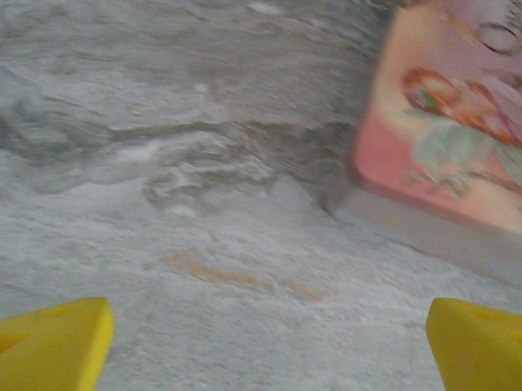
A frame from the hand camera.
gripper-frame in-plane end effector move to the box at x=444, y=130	10 cm to the right and 3 cm up
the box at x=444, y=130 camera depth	19 cm
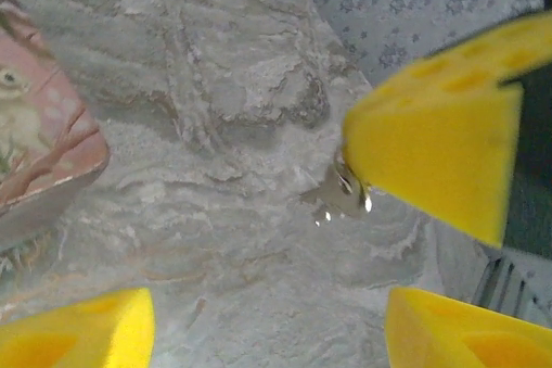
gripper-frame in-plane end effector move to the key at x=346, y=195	2 cm to the right and 1 cm up
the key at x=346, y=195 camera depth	11 cm
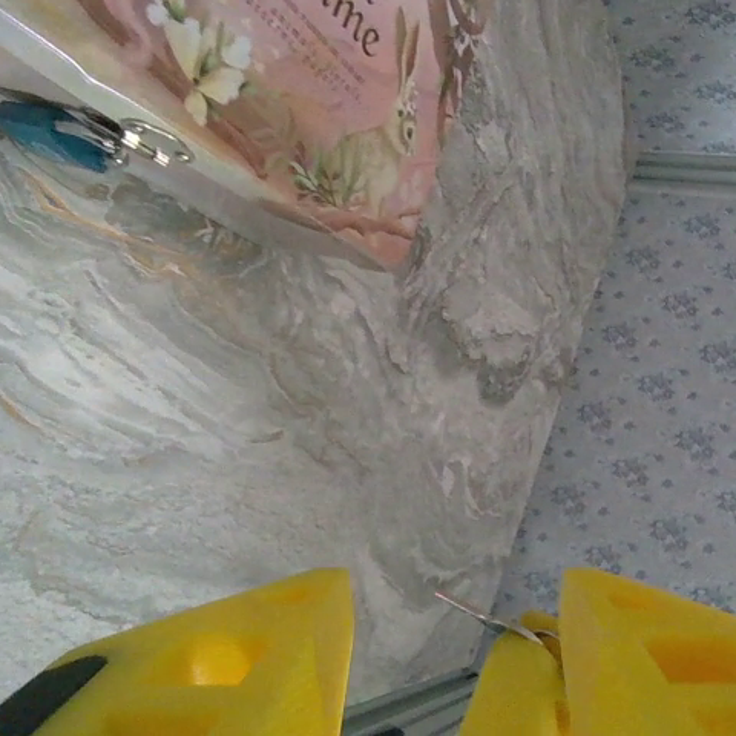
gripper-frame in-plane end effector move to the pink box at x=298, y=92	5 cm to the left and 7 cm up
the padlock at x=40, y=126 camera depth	18 cm
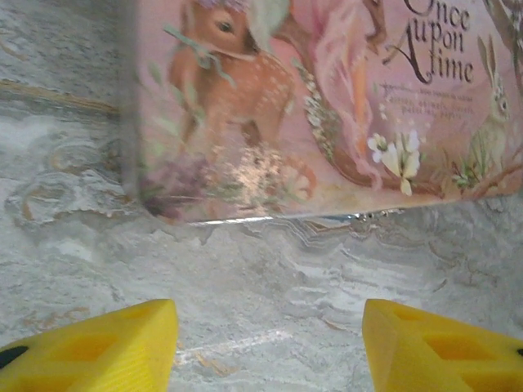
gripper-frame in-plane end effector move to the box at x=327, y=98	2 cm to the right and 5 cm up
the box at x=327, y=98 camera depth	13 cm
